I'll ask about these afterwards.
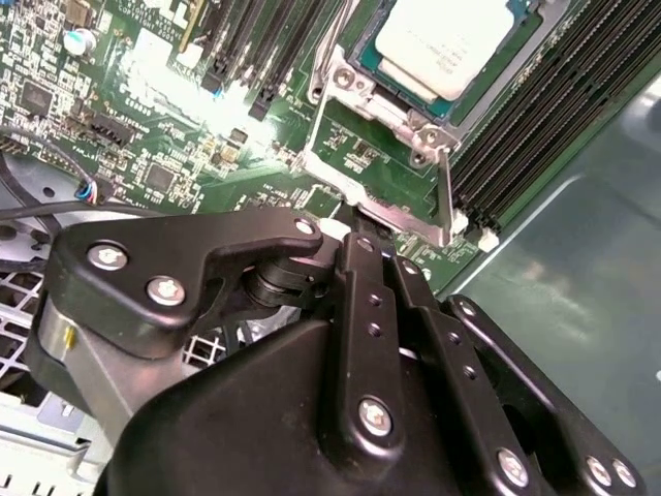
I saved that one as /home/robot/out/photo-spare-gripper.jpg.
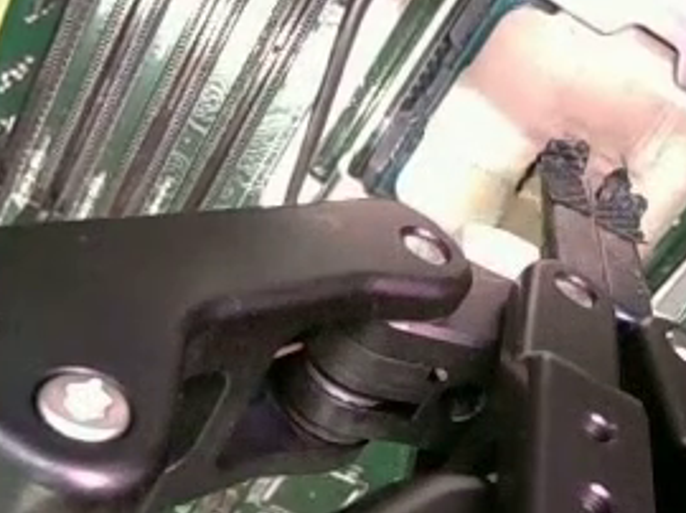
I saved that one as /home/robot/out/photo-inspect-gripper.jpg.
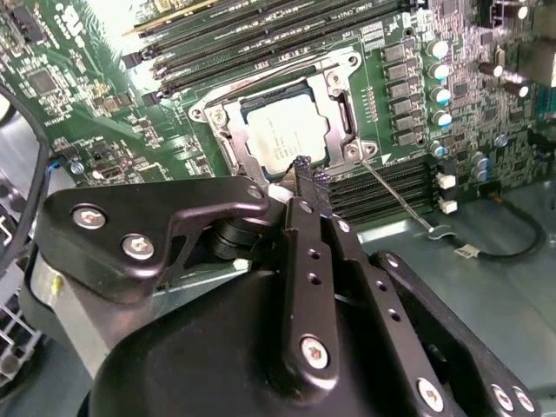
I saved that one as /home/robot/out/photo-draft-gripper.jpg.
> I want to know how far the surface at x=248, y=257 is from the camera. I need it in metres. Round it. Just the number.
0.11
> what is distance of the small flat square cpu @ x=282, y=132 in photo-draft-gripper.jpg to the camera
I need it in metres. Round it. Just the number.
0.20
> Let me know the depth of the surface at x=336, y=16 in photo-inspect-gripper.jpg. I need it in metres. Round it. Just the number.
0.16
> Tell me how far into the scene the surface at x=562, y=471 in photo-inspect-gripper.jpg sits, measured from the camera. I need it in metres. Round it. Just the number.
0.08
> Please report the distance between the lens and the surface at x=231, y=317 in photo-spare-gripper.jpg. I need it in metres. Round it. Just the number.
0.10
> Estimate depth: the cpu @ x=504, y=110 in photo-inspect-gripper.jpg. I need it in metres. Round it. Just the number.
0.16
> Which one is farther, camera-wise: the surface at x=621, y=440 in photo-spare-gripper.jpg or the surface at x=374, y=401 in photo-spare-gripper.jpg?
surface at x=621, y=440 in photo-spare-gripper.jpg
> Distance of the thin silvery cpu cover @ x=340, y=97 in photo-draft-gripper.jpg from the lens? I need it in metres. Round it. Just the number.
0.20
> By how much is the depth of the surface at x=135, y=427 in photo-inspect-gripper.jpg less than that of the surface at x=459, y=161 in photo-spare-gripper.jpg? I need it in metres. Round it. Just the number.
0.12
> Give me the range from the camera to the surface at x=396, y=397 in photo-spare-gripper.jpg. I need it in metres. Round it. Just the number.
0.07
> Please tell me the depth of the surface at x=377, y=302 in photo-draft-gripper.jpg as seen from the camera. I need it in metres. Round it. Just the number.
0.08
